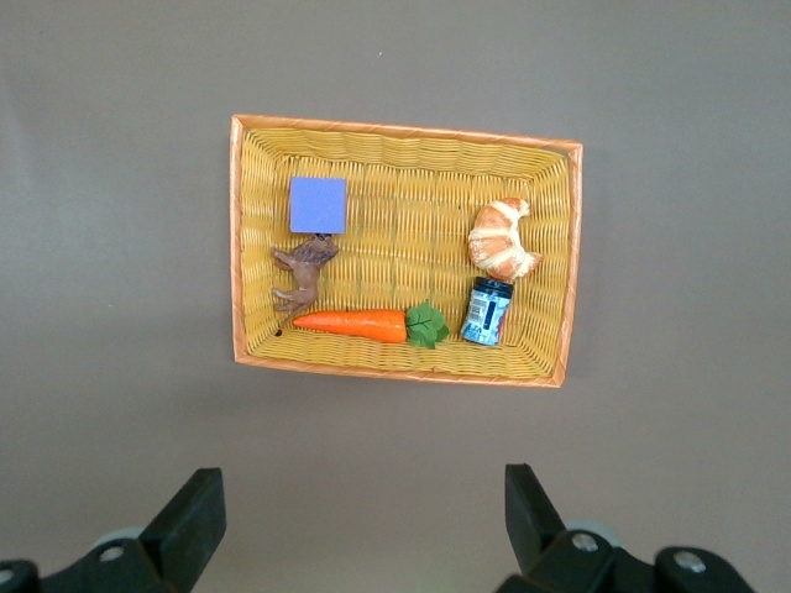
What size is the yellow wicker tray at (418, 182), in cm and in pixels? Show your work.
True size ≈ 39.0 cm
Edges: (231, 239), (576, 266)
Size in pixels = √((576 - 231)² + (266 - 239)²) = 346 px
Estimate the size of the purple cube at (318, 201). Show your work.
True size ≈ 5.9 cm
Edges: (318, 178), (318, 232)
Size in pixels = 232 - 178 = 54 px
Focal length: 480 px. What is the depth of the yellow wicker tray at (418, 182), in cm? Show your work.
Distance = focal length · true size / size in pixels = 480 · 39.0 / 346 = 54.1 cm
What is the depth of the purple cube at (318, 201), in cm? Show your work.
Distance = focal length · true size / size in pixels = 480 · 5.9 / 54 = 52.4 cm
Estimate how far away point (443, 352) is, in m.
0.590
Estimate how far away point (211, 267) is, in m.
0.596
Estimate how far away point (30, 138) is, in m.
0.576
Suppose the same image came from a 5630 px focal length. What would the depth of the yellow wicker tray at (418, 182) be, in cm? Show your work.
Distance = focal length · true size / size in pixels = 5630 · 39.0 / 346 = 634.6 cm
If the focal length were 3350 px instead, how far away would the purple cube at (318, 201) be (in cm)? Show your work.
Distance = focal length · true size / size in pixels = 3350 · 5.9 / 54 = 366.0 cm
